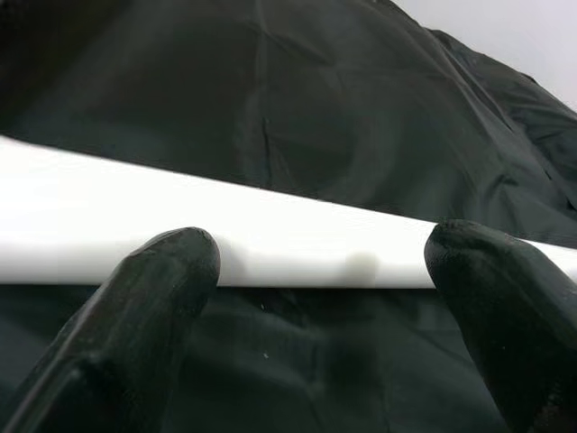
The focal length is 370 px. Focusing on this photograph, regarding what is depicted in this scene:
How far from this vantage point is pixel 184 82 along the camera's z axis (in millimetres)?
170

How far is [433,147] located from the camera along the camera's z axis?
24.1 cm

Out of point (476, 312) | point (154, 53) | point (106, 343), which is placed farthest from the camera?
point (154, 53)

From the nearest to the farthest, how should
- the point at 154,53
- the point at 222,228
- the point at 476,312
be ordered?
the point at 476,312, the point at 222,228, the point at 154,53

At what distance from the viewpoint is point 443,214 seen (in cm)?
19.5

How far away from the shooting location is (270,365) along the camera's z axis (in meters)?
0.114

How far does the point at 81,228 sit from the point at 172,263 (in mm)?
40

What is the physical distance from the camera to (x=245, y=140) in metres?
0.167

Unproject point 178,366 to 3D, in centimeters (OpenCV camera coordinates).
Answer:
(-2.3, 3.0, 7.3)

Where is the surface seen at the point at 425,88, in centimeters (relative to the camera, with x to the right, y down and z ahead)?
(11.6, -11.1, 31.8)

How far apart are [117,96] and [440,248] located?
132 millimetres

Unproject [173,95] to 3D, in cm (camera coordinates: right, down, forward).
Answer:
(-5.2, -5.3, 16.0)

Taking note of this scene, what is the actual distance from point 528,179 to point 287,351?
25.3 cm

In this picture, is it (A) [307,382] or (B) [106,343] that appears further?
(A) [307,382]

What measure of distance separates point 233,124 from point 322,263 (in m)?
0.080

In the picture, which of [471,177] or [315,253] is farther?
[471,177]

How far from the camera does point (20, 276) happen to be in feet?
0.309

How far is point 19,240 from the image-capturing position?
90 millimetres

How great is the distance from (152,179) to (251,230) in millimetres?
34

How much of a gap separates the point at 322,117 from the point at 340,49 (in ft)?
0.393

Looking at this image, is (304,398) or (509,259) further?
(304,398)

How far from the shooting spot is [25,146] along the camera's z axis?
9.7 cm

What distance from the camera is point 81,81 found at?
14.4 centimetres
